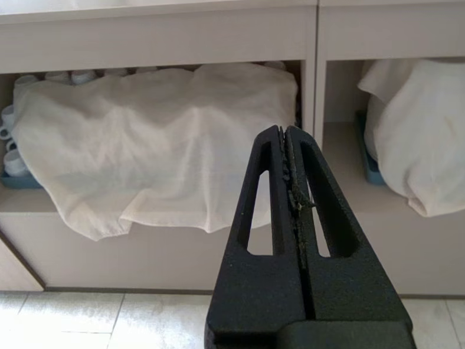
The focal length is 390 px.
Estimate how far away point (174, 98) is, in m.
0.891
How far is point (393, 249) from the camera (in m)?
0.954
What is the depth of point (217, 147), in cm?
86.2
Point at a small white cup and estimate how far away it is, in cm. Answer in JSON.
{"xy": [15, 168], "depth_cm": 98.9}
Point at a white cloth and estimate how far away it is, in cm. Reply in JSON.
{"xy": [136, 140], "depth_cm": 88.2}
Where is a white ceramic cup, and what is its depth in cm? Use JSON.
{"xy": [7, 113], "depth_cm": 98.2}
